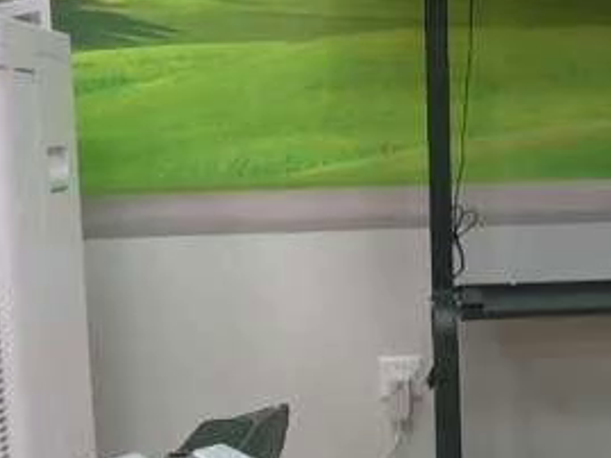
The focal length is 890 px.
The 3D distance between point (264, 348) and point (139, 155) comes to 0.45 m.
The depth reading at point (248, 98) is 1.76 m.
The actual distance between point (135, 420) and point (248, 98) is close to 0.69 m.
